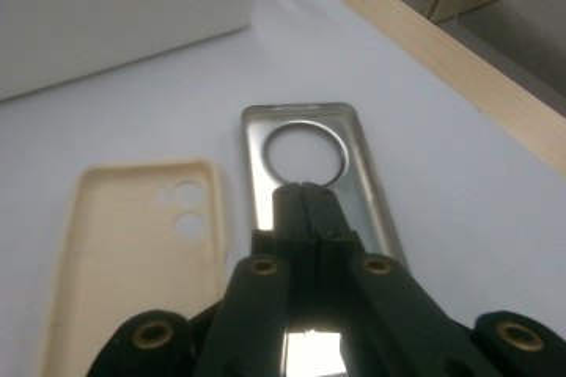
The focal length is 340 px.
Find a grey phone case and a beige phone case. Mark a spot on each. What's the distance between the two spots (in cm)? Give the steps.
Grey phone case: at (312, 167), depth ≈ 22.4 cm
Beige phone case: at (135, 253), depth ≈ 18.1 cm
Difference across the image ≈ 11.0 cm
Depth difference = 22.4 − 18.1 = 4.3 cm
Total distance = √(difference across the image² + depth difference²) = √(11.0² + 4.3²) = 11.8 cm
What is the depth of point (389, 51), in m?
0.30
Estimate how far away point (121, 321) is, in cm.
16.3
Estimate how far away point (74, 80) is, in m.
0.24
